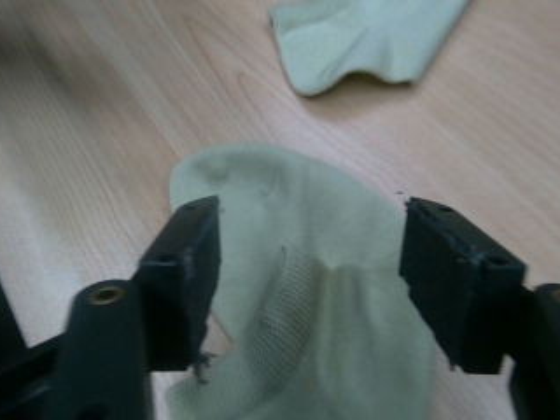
Q1. Could you check if pixel x=130, y=95 is closer to the camera than 87 mm?
A. No B. Yes
A1. A.

Q2. Could you check if pixel x=21, y=41 is closer to the camera than 300 mm?
A. Yes B. No
A2. A.

Q3. Could you check if pixel x=476, y=174 is closer to the camera than 360 mm?
A. No B. Yes
A3. B.

Q4. Could you check if pixel x=443, y=98 is closer to the camera than 200 mm?
A. Yes B. No
A4. A.

Q5. Could you check if pixel x=261, y=72 is closer to the camera than 97 mm?
A. No B. Yes
A5. A.

Q6. Could you check if pixel x=296, y=342 is closer to the camera than 300 mm?
A. Yes B. No
A6. A.

